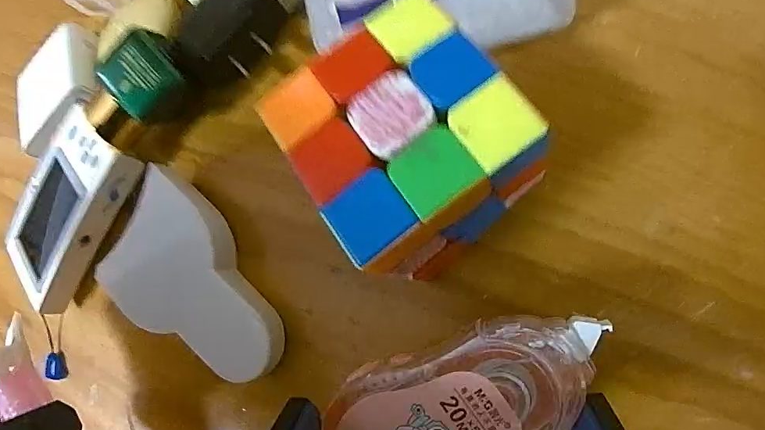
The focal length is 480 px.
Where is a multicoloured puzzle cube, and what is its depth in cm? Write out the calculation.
Pixel: (408, 137)
Edge pixels: (319, 210), (497, 68)
Size in the image = √((497 - 319)² + (210 - 68)²) = 228 px
Real size ≈ 5.6 cm
Distance from the camera = focal length × real size / size in the image = 480 × 5.6 / 228 = 11.8 cm
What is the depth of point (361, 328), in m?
0.165
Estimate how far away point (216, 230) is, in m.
0.160
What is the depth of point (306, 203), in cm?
17.0
